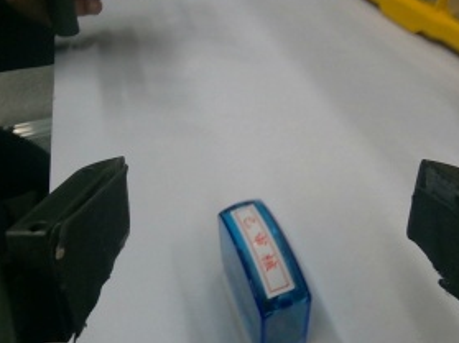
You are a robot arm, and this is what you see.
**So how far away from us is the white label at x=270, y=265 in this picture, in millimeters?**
Depth: 126 mm.

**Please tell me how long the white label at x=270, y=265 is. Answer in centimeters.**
Estimated 3.6 cm.

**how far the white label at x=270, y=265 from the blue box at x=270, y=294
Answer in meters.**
It comes to 0.010 m.

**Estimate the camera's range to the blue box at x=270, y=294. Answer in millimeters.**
It's about 121 mm away.

